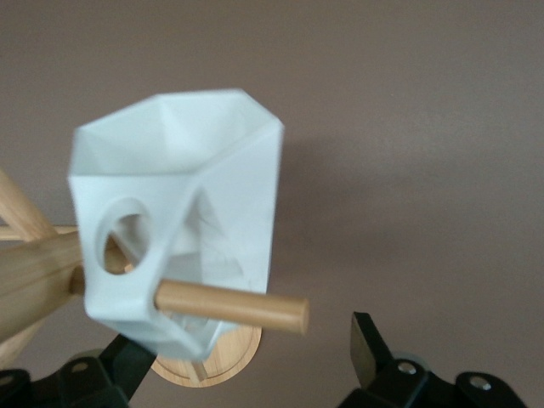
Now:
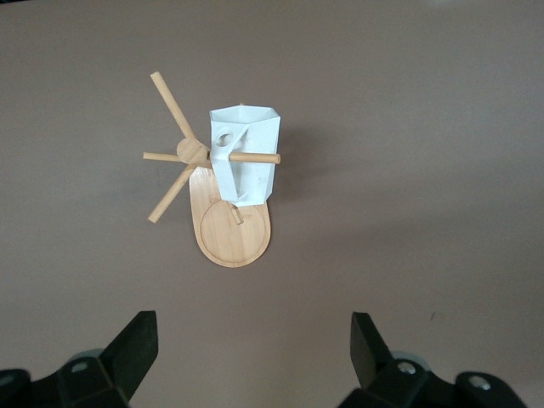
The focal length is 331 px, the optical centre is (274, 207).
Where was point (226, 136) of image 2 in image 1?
[136, 222]
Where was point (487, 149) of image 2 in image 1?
out of view
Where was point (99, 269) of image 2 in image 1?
out of view
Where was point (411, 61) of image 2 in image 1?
[474, 53]
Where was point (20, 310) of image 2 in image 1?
out of view
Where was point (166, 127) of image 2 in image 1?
hidden
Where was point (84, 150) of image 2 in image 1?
out of view
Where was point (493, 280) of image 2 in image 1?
out of view
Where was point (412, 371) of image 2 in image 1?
on the gripper
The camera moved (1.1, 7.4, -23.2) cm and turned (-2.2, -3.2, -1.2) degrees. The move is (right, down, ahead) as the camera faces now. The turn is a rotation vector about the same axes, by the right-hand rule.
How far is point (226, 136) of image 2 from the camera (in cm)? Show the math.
In image 1: (136, 222)
Lens distortion: small
Corrected for the turn = (136, 222) rotated by (2.2, 3.2, 1.2) degrees = (157, 206)
Shift in y = 206 − 136 = 70 px
Pixels from centre = 206 − 207 = -1 px
Depth = (focal length × move down − pixels from centre × move ahead) ÷ shift = (331 × 7.4 − (-1) × (-23.2)) ÷ 70 = (2449.4 − 23.2) ÷ 70 = 2426.2 ÷ 70 = 34.7 cm
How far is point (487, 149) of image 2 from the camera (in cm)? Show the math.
In image 1: out of view, so can't triangulate
Estimated depth ≈ 61.8 cm
